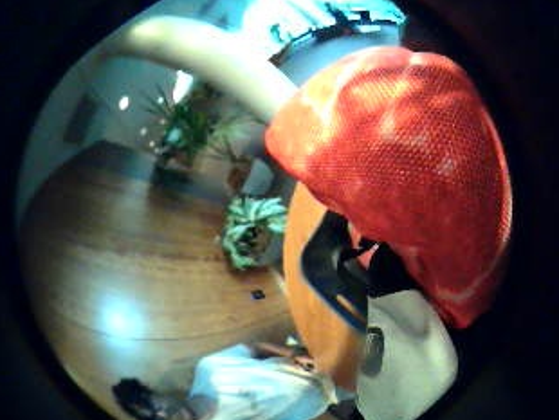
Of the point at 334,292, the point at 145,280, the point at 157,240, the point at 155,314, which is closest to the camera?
the point at 334,292

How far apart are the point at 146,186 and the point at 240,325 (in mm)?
1874

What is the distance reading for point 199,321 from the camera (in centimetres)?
53.4

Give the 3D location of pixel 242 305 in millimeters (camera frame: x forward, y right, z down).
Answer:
(812, -217, 655)

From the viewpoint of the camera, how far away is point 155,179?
150.1 centimetres

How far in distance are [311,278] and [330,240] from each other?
0.11 m

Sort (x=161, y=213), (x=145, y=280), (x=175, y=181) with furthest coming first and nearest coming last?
1. (x=175, y=181)
2. (x=161, y=213)
3. (x=145, y=280)

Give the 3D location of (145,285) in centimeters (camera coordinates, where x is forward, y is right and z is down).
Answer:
(48.0, -71.0, 44.9)

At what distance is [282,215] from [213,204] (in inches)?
53.66

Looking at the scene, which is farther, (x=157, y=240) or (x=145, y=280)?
(x=157, y=240)

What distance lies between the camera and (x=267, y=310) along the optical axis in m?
0.89

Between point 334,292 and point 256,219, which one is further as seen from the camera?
point 256,219

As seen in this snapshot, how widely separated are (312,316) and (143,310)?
0.76m

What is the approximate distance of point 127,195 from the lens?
886 mm

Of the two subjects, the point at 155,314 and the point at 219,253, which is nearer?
the point at 155,314

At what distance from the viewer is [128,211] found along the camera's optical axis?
772 millimetres

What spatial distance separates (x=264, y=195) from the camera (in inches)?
73.94

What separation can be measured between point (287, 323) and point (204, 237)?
1043 mm

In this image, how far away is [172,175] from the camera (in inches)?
66.59

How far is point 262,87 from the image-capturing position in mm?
958

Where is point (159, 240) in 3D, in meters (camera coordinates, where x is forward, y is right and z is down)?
(0.814, -0.910, 0.258)

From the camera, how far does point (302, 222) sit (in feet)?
1.51

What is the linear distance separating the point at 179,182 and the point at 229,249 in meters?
1.63
